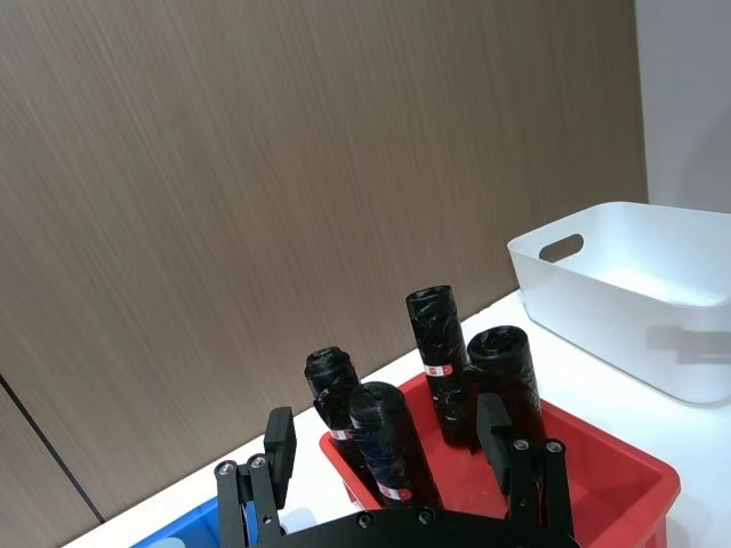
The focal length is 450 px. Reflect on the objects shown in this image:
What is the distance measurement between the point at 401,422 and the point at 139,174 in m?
0.374

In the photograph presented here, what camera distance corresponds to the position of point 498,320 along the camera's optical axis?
677mm

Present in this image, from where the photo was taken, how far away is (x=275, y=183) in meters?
0.538

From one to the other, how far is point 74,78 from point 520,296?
2.125ft

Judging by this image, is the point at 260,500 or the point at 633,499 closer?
the point at 260,500

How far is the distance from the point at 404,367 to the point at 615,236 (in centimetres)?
35.7

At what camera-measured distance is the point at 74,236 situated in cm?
45.7

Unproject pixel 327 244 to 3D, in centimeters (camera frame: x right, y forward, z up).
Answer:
(-5.2, 58.2, 2.9)

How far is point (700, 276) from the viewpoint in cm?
55.5

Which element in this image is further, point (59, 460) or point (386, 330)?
point (386, 330)

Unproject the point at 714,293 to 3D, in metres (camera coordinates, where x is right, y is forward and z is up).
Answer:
(0.427, 0.548, -0.033)

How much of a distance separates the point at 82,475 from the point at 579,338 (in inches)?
23.35

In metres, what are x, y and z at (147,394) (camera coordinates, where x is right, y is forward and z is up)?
(-0.254, 0.517, -0.147)

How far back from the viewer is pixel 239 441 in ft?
1.894

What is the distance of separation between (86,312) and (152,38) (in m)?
0.293

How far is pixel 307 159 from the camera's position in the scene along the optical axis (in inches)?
21.66

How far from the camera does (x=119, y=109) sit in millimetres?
454

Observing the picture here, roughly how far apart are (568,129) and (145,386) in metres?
0.721

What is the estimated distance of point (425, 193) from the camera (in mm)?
634

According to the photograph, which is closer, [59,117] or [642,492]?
[642,492]

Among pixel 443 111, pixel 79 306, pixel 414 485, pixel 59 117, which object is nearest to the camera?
pixel 414 485

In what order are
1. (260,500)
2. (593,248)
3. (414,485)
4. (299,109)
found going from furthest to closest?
(593,248) > (299,109) > (414,485) > (260,500)

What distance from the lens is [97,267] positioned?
18.56 inches
